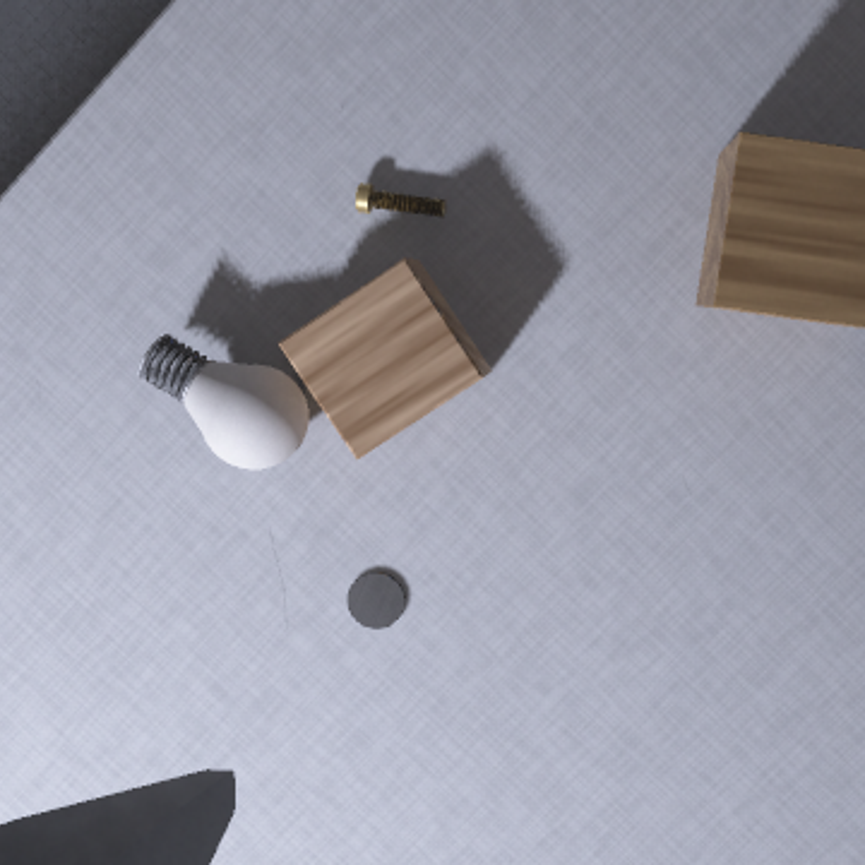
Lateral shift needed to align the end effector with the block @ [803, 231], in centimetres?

6.2 to the right

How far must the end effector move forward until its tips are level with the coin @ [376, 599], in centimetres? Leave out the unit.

19.8

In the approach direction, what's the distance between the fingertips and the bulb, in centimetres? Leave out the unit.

16.8

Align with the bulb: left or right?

left

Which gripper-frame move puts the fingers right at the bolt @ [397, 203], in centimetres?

5.9 to the left, 10.4 up, 19.3 forward

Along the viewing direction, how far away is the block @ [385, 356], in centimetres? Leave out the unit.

32.0

